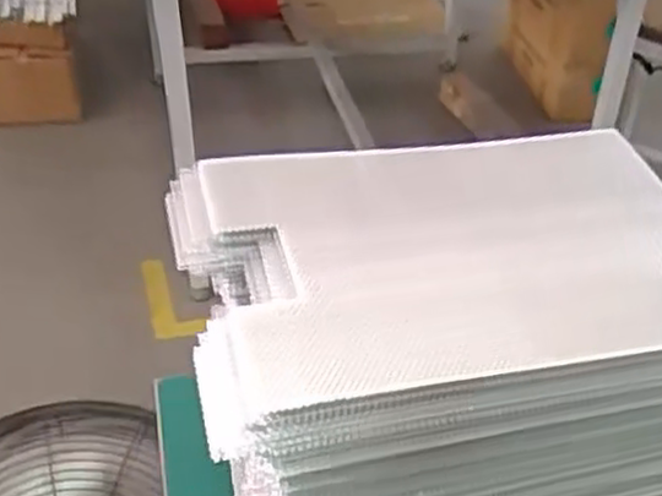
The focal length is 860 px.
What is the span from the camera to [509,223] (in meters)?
0.564

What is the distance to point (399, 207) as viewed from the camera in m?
0.594

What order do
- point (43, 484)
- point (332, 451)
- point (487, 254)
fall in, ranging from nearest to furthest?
point (332, 451)
point (487, 254)
point (43, 484)

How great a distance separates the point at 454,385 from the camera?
465mm

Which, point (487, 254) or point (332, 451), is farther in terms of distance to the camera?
point (487, 254)

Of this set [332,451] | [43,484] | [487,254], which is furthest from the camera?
[43,484]

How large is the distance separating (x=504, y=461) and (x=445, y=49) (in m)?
2.527

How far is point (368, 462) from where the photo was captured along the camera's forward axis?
1.566ft

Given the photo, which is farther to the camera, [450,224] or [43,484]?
[43,484]

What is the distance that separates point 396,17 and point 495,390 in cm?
252.1

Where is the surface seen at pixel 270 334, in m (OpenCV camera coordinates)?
(-0.034, 0.052, 0.511)

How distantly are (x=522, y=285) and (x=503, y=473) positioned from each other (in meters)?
0.118

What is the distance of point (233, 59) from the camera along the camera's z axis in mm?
2593

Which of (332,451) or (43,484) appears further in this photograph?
(43,484)

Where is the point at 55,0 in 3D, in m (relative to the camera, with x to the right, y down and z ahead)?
(-0.479, -0.432, 1.687)

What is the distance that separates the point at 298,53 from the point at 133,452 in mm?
1709

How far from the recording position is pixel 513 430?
488 millimetres

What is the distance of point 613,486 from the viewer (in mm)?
552

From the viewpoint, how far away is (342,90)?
2.612 m

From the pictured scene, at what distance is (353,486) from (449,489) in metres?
0.064

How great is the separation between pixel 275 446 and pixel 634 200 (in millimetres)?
307

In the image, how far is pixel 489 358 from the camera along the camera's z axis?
0.476 m

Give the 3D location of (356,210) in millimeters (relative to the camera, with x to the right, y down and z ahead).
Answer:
(18, -25, 588)
